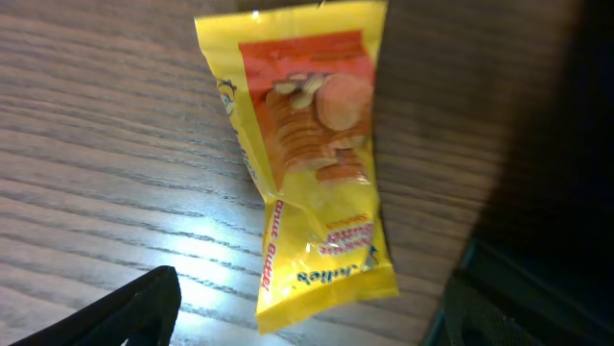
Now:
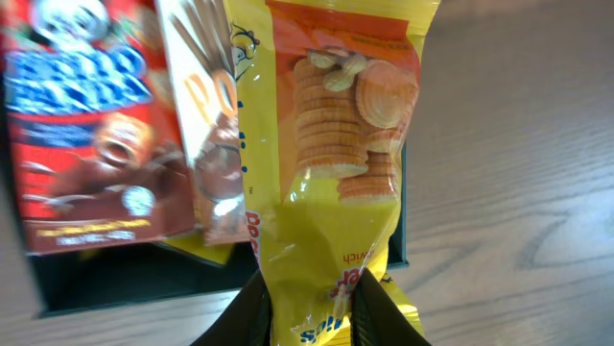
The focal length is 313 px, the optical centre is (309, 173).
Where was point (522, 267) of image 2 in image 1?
out of view
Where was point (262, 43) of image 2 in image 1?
moved
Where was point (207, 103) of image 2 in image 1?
out of view
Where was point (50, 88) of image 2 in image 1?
out of view
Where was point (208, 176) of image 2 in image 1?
out of view
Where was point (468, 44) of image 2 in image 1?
out of view
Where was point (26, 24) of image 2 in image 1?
out of view
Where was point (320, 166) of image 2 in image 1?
moved
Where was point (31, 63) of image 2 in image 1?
out of view
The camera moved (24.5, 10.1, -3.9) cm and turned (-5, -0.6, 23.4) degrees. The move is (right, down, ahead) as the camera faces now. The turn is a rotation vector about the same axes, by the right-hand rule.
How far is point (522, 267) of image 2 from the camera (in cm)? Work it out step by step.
In image 1: out of view, so can't triangulate
Depth by eye ≈ 28.5 cm
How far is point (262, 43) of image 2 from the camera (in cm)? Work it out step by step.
In image 1: it moved, so can't triangulate
Depth by eye ≈ 6.6 cm
